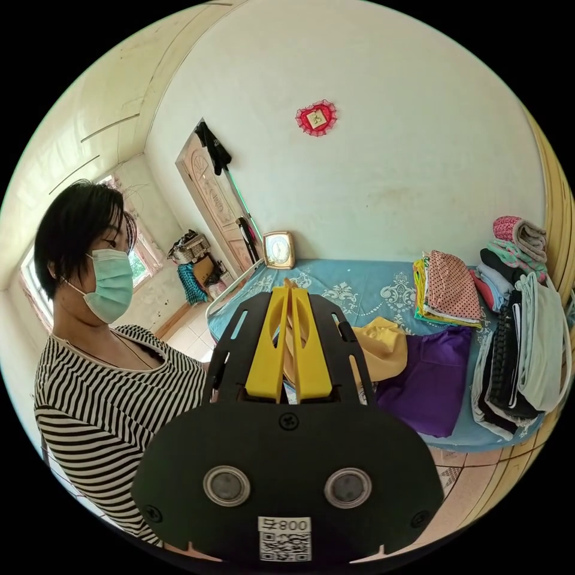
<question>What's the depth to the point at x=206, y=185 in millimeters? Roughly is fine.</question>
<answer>1894 mm</answer>
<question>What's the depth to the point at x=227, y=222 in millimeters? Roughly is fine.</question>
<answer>2170 mm</answer>
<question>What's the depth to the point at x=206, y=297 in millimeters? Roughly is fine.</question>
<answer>2901 mm</answer>
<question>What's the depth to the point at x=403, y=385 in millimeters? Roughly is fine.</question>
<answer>526 mm</answer>
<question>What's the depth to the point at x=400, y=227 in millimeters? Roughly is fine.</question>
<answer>1002 mm</answer>
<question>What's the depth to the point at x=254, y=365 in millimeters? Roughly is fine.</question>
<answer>67 mm</answer>
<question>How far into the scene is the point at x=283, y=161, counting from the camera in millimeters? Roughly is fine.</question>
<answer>1151 mm</answer>
